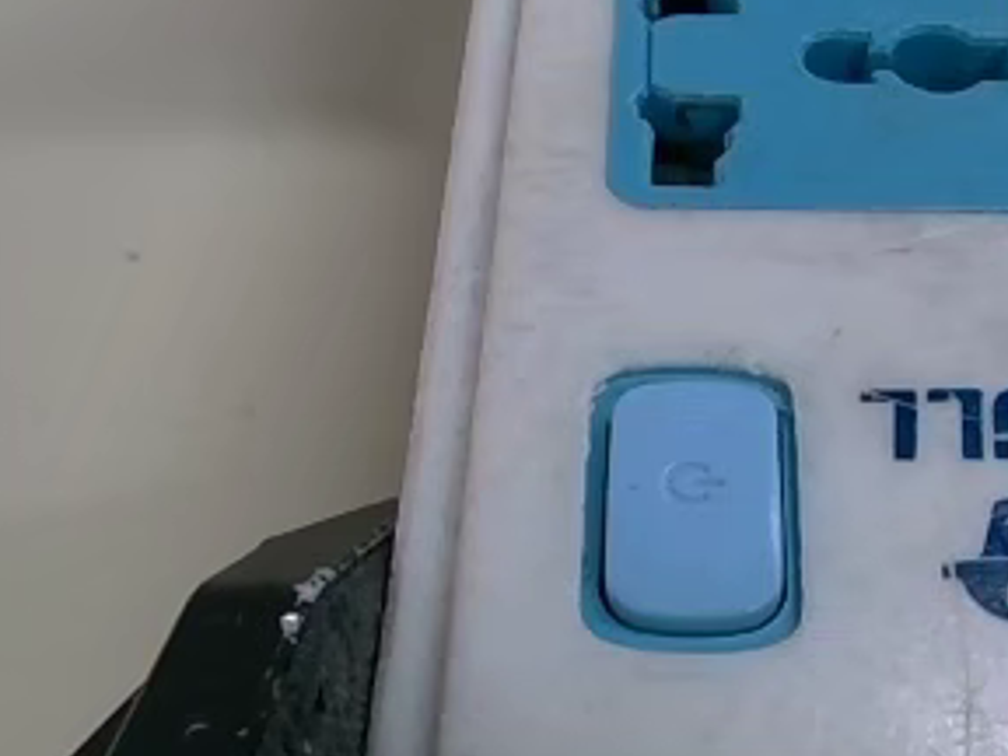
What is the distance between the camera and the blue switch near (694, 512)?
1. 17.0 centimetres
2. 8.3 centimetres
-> 2. 8.3 centimetres
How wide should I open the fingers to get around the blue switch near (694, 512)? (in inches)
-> 0.5 inches
